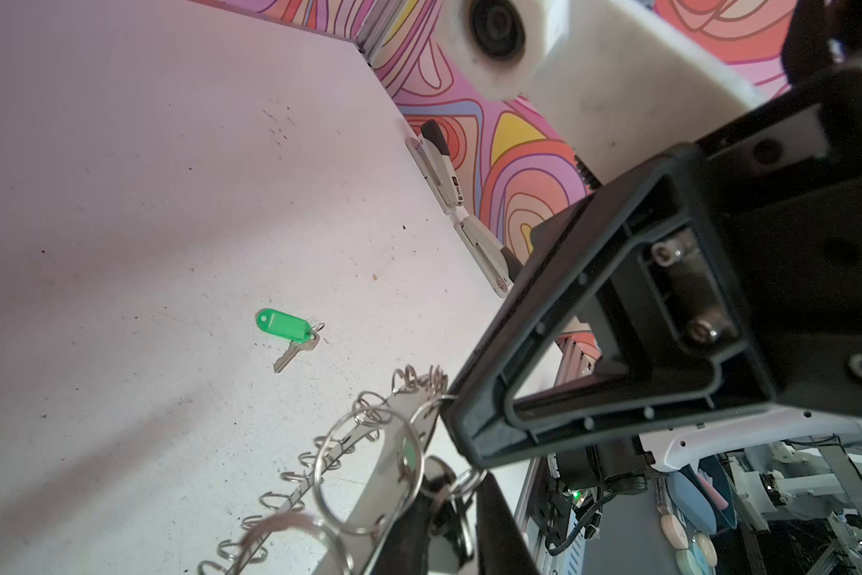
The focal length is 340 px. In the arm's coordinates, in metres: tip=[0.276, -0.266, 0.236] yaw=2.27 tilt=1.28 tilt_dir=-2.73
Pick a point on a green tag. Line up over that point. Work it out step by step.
Green tag: at (274, 323)
Going straight down, the gripper lands at: (220, 556)
Gap right in the image ≈ -0.018 m (measured parallel to the ground, though from here the point appears right of the landing spot)
Gap up in the image ≈ 0.164 m
Image right, in the arm's axes = (cos(yaw), sin(yaw)) = (cos(2.27), sin(2.27)) = (-0.644, 0.765)
Image up, in the arm's axes = (-sin(yaw), cos(yaw)) = (-0.765, -0.644)
Move = gap right × image right + gap up × image up = -0.018 × (-0.644, 0.765) + 0.164 × (-0.765, -0.644) = (-0.114, -0.119) m
Goal = tip + move = (0.276, -0.266) + (-0.114, -0.119) = (0.162, -0.385) m
Distance to move = √((-0.114)² + (-0.119)²) = 0.165 m
Lined up before moving (within 0.02 m)? 0.165 ≥ 0.02, so no
